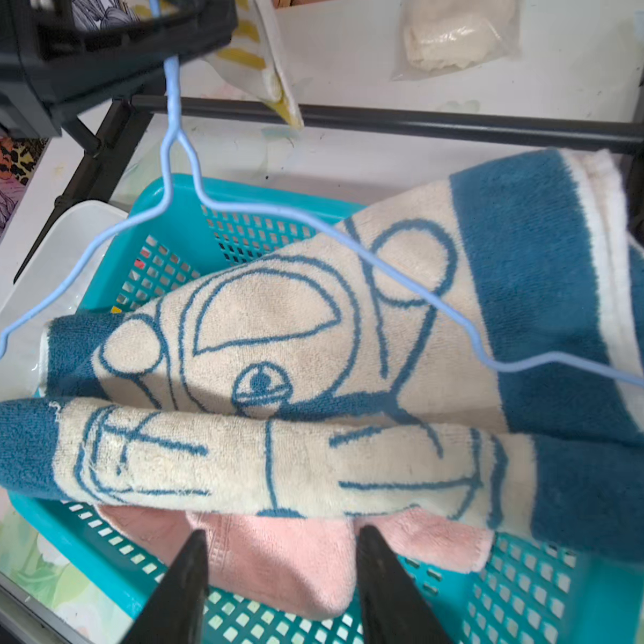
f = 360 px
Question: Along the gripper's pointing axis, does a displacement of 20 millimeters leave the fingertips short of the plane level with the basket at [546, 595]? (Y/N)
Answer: Y.

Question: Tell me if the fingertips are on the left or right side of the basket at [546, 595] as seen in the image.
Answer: Left.

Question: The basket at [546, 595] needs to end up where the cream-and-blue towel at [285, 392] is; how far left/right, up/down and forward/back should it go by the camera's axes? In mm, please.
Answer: Left: 120 millimeters; up: 80 millimeters; forward: 45 millimeters.

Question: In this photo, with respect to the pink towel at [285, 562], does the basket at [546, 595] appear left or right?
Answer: Right.

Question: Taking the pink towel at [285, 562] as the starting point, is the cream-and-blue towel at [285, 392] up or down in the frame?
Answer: Up.

